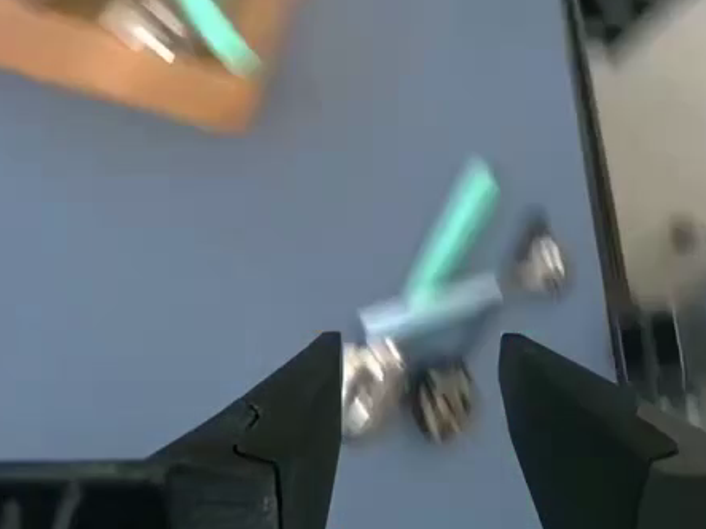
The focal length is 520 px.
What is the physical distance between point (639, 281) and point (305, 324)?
23.1 cm

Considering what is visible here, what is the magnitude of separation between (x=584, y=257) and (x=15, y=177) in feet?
1.112

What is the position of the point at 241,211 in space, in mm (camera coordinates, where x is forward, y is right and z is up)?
(296, -63, 30)

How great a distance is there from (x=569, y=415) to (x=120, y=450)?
236 millimetres

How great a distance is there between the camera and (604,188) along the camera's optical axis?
360 millimetres

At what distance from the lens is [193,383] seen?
0.869 feet

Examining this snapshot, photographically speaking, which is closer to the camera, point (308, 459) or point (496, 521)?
point (308, 459)

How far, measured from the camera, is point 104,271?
0.888 feet

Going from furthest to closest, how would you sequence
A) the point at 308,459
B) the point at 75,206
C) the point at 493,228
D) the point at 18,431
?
1. the point at 493,228
2. the point at 75,206
3. the point at 18,431
4. the point at 308,459

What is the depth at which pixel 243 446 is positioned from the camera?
0.202 feet

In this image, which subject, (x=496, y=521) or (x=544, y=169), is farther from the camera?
(x=544, y=169)

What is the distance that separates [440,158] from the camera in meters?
0.335

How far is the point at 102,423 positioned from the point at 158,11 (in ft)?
0.759

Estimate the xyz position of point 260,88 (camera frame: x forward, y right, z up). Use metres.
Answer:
(0.319, -0.056, 0.108)

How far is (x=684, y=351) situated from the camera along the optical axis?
28.1cm

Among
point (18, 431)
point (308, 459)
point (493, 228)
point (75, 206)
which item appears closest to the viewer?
point (308, 459)

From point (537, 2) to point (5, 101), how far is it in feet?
1.213

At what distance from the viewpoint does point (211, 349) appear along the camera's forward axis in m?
0.272

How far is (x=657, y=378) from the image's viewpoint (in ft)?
0.960

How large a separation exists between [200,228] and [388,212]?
11.0 centimetres

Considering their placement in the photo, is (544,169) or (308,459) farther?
(544,169)

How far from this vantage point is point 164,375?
26.3 cm

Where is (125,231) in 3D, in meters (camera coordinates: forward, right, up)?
(0.278, -0.120, 0.017)
